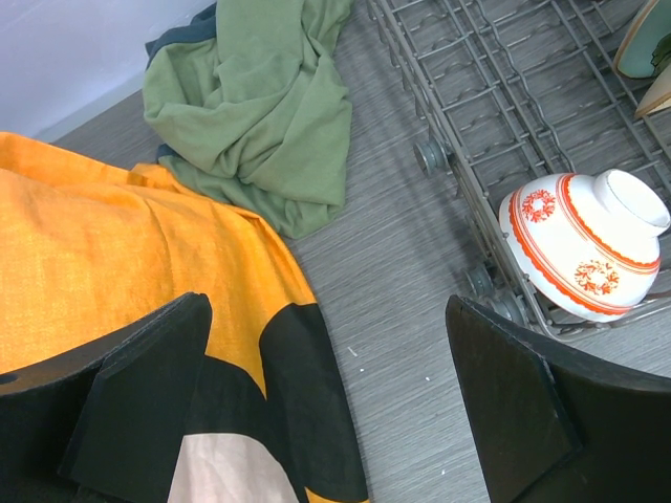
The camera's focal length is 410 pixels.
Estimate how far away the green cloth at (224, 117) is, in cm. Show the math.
True size: about 18.3 cm
Opposite edges: (144, 117), (350, 119)
Apparent size = sqrt((350 - 144)^2 + (119 - 117)^2) = 206 px
Distance from the camera = focal length * true size / apparent size = 410 * 18.3 / 206 = 36.4 cm
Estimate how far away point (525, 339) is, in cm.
9.9
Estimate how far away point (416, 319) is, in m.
0.354
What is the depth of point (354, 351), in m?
0.360
